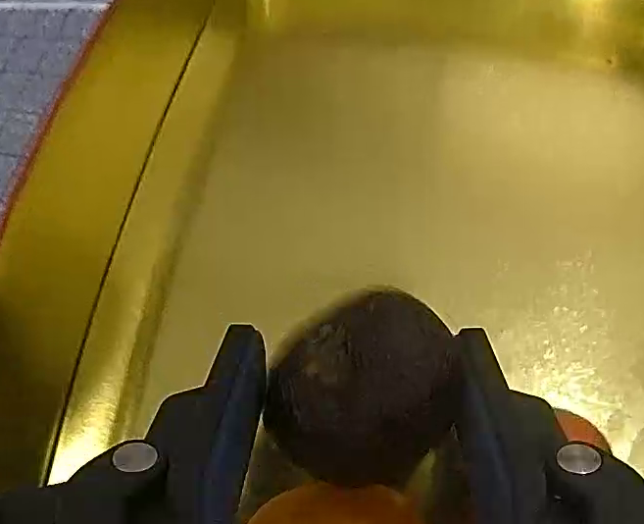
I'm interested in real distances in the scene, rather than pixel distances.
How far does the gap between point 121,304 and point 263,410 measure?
0.189 feet

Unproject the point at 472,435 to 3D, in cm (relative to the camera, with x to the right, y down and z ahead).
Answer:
(2.4, 2.9, 9.5)

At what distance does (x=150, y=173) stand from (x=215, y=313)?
4.7 cm

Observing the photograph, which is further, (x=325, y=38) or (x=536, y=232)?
(x=325, y=38)

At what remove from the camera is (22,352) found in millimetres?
120

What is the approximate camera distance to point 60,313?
13.4 centimetres

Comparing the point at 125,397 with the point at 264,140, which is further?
the point at 264,140

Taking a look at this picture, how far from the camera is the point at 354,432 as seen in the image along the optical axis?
107 mm

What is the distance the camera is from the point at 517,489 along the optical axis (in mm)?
76

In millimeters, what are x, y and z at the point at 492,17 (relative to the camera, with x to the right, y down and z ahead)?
(57, -80, 182)

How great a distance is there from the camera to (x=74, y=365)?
0.143 meters

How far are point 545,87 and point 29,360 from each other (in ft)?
0.529

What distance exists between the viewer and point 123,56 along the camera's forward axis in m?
0.141

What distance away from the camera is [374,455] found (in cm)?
10.7

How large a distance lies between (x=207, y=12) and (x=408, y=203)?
0.093 m

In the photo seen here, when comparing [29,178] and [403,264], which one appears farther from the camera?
[403,264]

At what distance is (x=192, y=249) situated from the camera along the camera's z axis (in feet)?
0.522

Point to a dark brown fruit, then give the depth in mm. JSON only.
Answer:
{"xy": [362, 396], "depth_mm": 108}
